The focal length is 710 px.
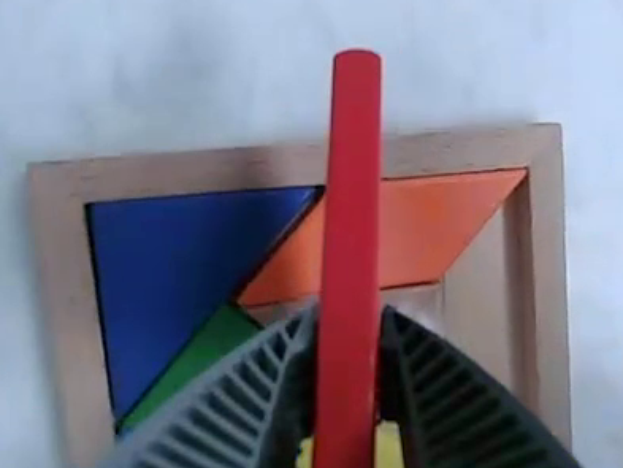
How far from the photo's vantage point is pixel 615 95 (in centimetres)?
17.6

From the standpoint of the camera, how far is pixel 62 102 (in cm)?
15.9

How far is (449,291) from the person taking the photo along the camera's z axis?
17.5 cm

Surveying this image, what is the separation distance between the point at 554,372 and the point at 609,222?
0.134ft

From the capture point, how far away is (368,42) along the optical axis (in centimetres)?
16.6

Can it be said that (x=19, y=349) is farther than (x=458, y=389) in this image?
Yes

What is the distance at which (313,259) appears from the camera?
0.162 metres

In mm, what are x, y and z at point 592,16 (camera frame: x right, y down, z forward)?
(70, -54, 172)

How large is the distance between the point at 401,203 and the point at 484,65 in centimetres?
4.1

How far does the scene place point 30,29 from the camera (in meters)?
0.156

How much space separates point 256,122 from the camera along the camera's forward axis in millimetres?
165

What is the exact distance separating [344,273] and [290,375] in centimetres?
1.7

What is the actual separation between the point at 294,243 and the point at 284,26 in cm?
5.0

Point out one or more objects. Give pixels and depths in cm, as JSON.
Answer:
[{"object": "square wooden tray", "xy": [54, 302], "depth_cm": 15.8}, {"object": "orange parallelogram", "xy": [412, 222], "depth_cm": 16.4}, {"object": "blue triangle", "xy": [170, 262], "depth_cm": 15.9}]

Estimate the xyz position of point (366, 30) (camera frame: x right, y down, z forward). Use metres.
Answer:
(0.013, -0.047, 0.166)

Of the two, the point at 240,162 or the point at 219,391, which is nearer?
the point at 219,391

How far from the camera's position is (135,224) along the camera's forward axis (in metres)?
0.157
